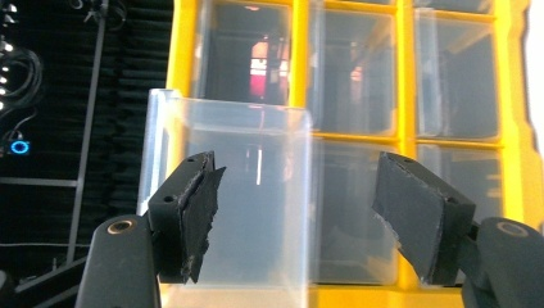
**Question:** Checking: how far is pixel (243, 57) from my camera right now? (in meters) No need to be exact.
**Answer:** Depth: 0.24 meters.

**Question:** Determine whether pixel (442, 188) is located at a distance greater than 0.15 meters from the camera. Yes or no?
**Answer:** no

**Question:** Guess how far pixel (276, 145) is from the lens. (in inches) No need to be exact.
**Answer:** It's about 8 inches away.

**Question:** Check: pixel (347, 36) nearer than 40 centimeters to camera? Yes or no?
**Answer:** yes

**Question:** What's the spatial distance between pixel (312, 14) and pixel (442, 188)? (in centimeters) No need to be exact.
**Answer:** They're about 21 centimeters apart.

